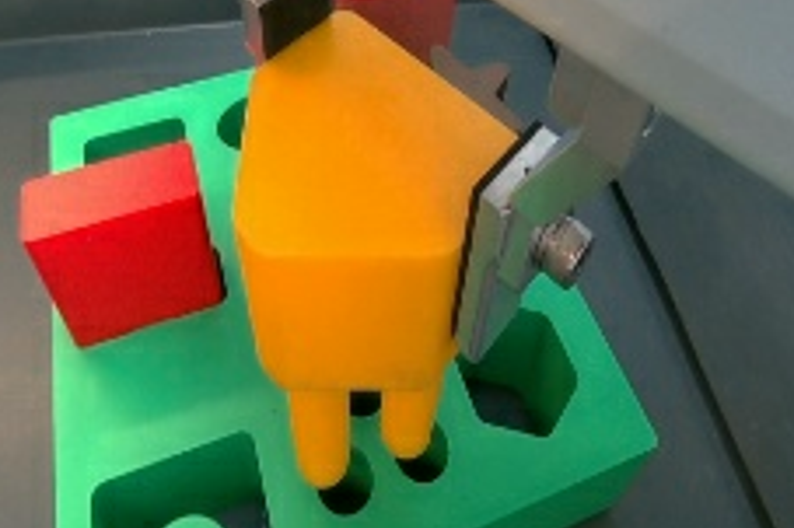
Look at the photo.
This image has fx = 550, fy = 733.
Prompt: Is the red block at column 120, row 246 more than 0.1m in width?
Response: no

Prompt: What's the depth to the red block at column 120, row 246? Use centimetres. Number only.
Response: 20.4

